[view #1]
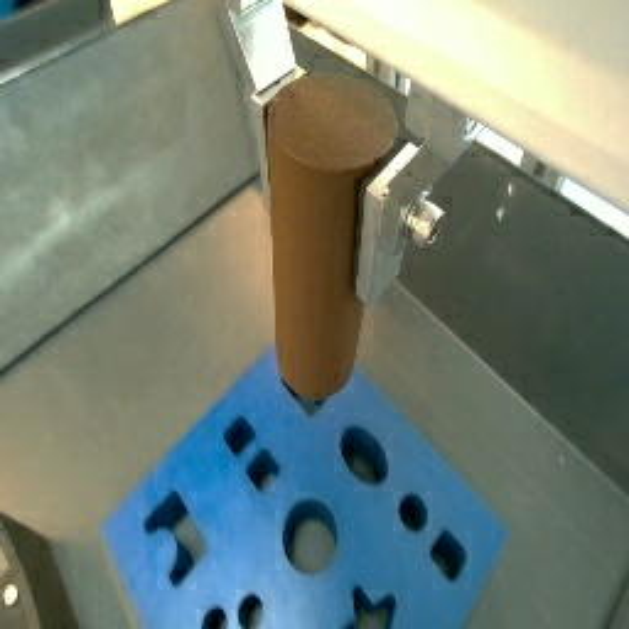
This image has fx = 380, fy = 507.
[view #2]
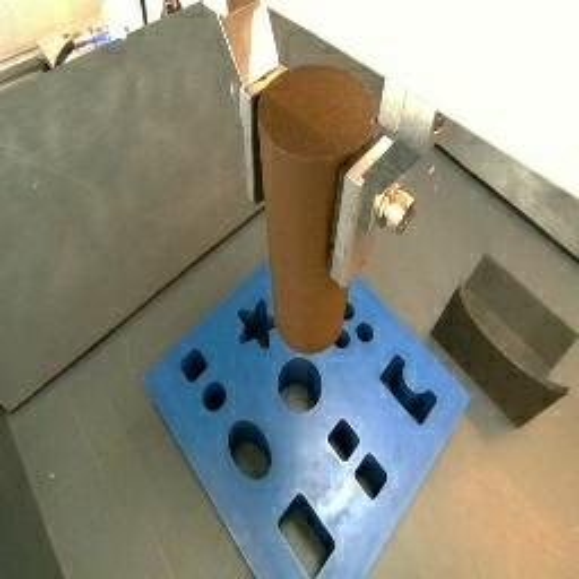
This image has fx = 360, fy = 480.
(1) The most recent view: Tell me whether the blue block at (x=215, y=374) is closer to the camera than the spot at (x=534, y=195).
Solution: Yes.
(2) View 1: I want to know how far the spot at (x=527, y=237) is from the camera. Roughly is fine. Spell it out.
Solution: Thirty-three centimetres.
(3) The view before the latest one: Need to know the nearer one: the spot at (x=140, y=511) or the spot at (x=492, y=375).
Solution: The spot at (x=140, y=511).
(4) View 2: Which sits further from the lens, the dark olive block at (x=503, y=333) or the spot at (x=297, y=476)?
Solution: The dark olive block at (x=503, y=333).
